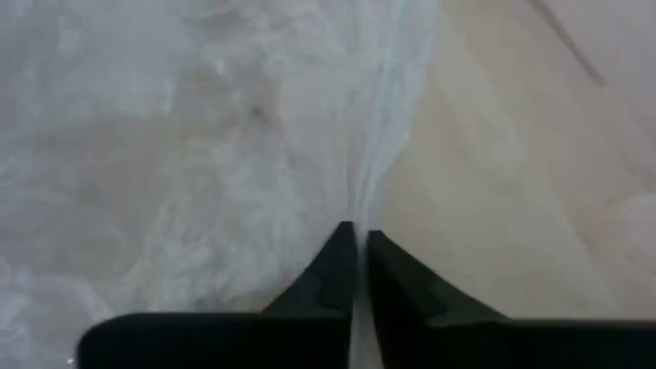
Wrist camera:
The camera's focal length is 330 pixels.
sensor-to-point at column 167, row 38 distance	118 millimeters.
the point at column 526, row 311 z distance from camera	90 millimeters.
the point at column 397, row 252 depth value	87 millimeters.
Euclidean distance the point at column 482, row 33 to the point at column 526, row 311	91 millimeters.
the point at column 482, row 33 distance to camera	115 millimeters.
